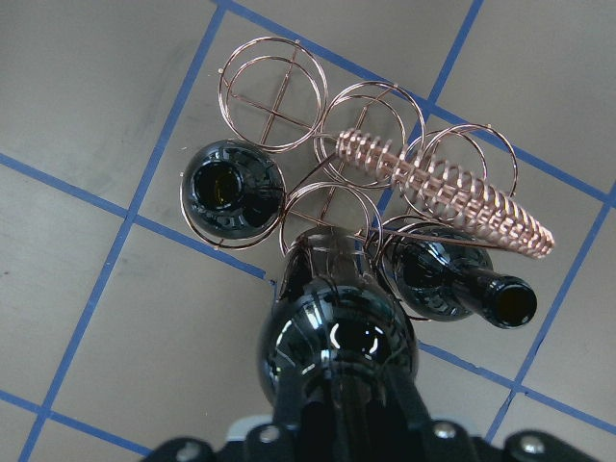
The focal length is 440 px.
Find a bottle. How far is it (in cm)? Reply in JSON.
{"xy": [232, 197], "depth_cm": 22.2}
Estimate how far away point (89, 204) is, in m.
0.46
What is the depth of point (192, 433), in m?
0.50
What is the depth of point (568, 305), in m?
0.51
